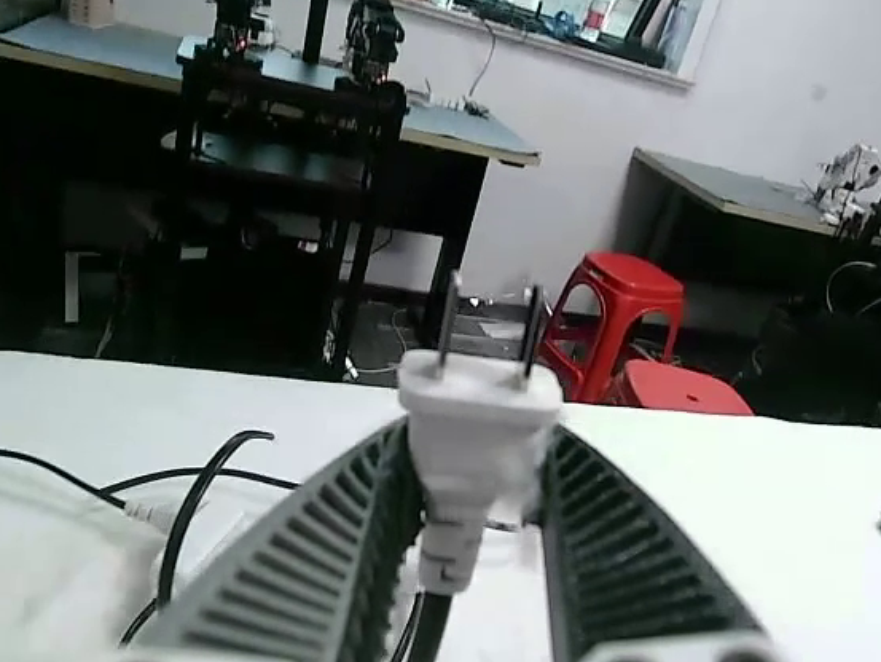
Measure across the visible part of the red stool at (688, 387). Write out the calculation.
Physical span ≈ 26.9 cm
Endpoints: (612, 381), (734, 391)
Apparent span = √((734 - 612)² + (391 - 381)²) = 122 px
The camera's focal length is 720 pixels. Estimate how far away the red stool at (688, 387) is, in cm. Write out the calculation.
Depth = focal length × physical span / apparent span = 720 × 26.9 / 122 = 158.8 cm
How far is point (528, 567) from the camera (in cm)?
41.8
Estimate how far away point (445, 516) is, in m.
0.120
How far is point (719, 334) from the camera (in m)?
2.615
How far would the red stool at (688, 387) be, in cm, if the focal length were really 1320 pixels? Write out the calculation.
Depth = focal length × physical span / apparent span = 1320 × 26.9 / 122 = 291.0 cm
